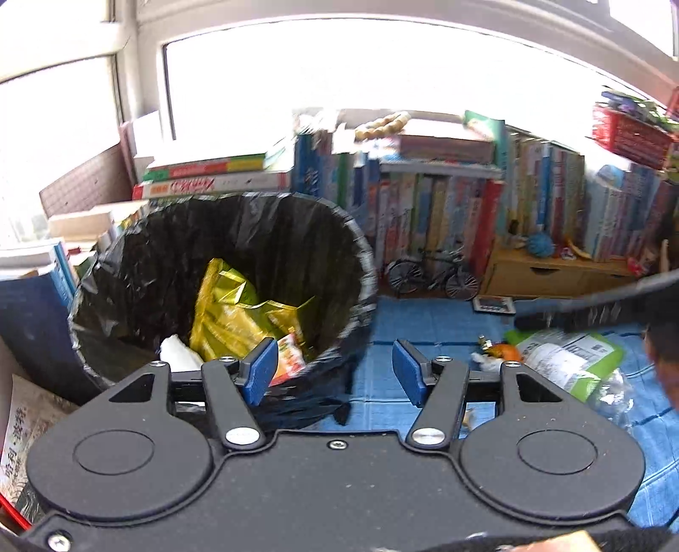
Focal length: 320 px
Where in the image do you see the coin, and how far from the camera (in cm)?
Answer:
I'd need a view that shows the coin, and this one doesn't.
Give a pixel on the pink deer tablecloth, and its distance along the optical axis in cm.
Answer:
I don't see any pink deer tablecloth in this image.
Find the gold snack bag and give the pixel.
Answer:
(229, 314)
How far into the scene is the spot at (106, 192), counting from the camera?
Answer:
I'd say 51.7 cm.
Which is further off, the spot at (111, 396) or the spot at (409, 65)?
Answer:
The spot at (409, 65) sits farther back.
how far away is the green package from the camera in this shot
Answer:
35.5 cm, roughly.
